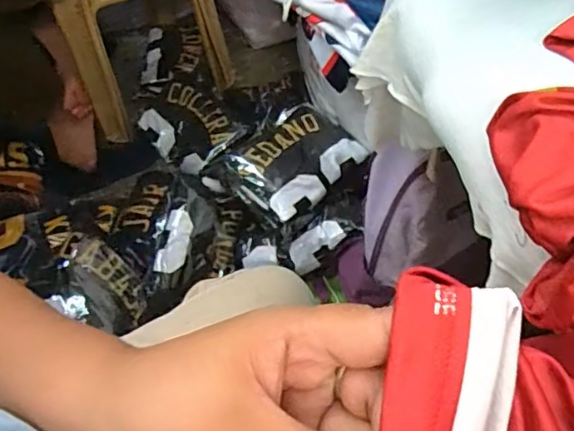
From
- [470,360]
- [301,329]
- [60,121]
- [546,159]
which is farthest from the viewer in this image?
[60,121]

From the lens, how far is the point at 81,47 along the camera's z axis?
1.084m

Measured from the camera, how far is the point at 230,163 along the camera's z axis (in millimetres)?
1027

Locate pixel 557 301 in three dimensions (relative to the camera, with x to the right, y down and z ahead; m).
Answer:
(0.136, 0.042, 0.295)

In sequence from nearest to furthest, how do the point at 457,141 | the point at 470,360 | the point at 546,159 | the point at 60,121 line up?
the point at 470,360, the point at 546,159, the point at 457,141, the point at 60,121

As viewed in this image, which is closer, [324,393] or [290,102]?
[324,393]

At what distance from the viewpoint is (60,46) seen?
108.8cm

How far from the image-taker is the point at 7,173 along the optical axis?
3.827 ft

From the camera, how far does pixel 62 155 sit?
121.6 centimetres

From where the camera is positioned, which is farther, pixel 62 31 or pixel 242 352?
pixel 62 31

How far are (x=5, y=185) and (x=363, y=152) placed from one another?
2.329ft

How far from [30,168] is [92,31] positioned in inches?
13.94

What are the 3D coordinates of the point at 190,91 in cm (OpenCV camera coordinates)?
(-21.2, -27.2, 124.3)

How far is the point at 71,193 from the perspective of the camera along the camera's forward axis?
48.68 inches

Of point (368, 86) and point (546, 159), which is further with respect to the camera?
point (368, 86)

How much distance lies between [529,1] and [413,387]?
350mm

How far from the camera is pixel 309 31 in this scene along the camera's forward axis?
92.8 centimetres

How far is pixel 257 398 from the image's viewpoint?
0.210 metres

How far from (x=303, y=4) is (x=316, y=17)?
0.030 m

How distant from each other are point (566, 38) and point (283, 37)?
1090 millimetres

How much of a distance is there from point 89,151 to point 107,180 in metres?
0.075

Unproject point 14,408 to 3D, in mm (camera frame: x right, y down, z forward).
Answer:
(-119, 83, 262)

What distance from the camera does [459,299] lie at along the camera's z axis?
0.210 meters
